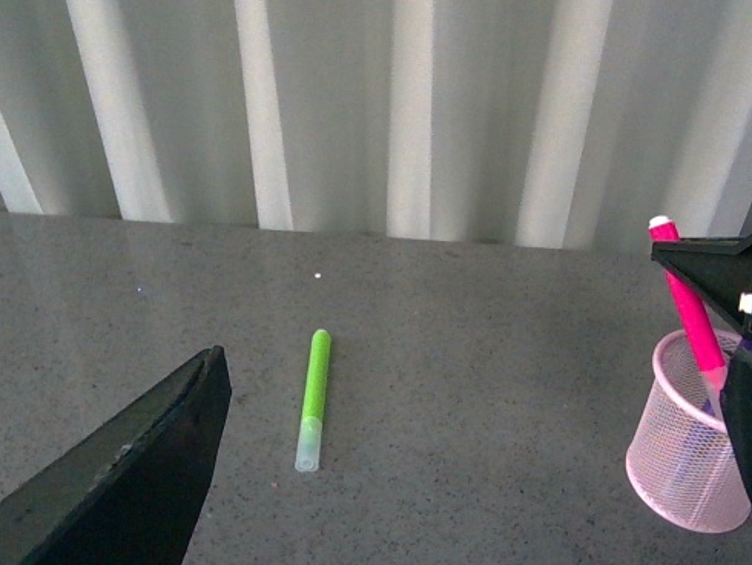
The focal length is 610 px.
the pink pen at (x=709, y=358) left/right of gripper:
Right
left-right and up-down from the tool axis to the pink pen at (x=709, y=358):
Right 15.9 cm / down 15.9 cm
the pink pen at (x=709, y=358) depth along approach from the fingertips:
18.9 cm
